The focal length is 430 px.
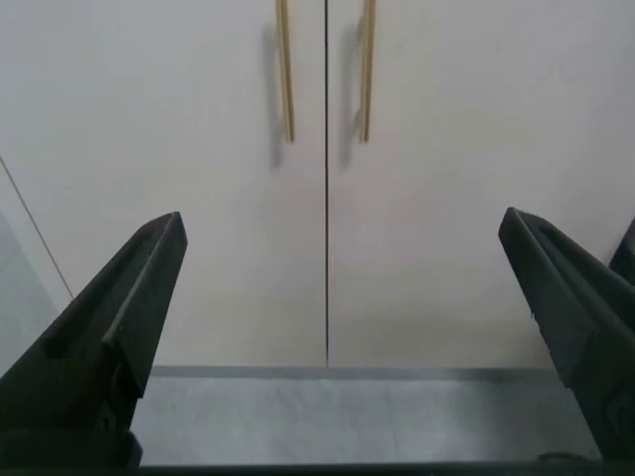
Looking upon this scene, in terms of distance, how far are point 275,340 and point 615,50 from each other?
61.0cm

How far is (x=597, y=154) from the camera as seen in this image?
0.508 metres

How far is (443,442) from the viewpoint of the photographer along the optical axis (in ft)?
2.638

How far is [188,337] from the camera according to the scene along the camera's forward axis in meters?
0.746

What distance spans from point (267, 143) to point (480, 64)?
0.793 ft

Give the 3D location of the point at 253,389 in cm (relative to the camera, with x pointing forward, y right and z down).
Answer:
(87.6, -13.1, 30.7)

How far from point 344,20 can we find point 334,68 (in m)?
0.046

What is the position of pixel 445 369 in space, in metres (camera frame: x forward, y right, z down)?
(0.858, 0.253, 0.261)

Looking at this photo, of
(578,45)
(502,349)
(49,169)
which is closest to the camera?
(578,45)

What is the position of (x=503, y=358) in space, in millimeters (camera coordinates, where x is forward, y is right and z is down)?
(775, 333, 217)

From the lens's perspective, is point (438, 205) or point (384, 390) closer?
point (438, 205)

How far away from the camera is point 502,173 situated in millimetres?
526

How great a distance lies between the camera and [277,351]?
77.2 cm

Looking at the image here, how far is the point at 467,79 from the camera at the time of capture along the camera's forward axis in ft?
1.483

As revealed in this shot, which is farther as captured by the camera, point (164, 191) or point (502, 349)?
point (502, 349)

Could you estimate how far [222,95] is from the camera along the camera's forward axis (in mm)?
466

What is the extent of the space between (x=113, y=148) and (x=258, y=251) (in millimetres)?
228

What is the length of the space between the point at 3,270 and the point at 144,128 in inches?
11.73

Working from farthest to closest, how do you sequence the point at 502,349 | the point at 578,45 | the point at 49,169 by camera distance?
the point at 502,349 → the point at 49,169 → the point at 578,45

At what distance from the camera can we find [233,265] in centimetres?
63.1

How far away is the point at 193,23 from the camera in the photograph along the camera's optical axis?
1.375 ft

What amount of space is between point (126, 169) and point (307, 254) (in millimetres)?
260

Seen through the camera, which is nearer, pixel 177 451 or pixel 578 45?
pixel 578 45
